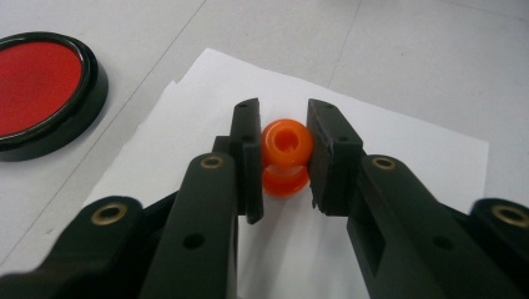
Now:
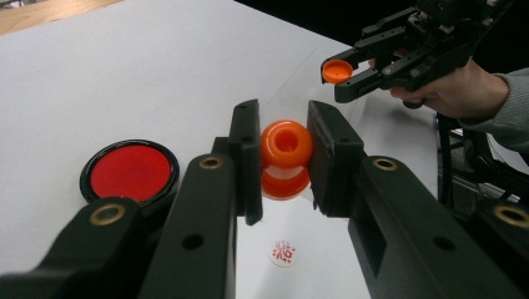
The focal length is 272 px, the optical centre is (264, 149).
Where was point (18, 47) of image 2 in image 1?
out of view
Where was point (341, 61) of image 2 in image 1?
moved
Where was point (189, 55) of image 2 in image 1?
out of view
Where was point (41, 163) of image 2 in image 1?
out of view
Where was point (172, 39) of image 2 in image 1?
out of view
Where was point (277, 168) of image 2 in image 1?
moved
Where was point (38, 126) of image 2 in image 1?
out of view
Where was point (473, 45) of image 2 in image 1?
moved
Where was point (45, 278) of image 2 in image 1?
on the gripper
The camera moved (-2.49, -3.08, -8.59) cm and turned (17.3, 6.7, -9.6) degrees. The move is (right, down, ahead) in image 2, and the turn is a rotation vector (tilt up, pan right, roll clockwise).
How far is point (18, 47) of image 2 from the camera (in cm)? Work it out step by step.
Match in image 1: out of view, so can't triangulate
Estimated depth ≈ 29.3 cm
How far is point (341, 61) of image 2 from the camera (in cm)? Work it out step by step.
Match in image 1: it moved, so can't triangulate
Estimated depth ≈ 25.2 cm
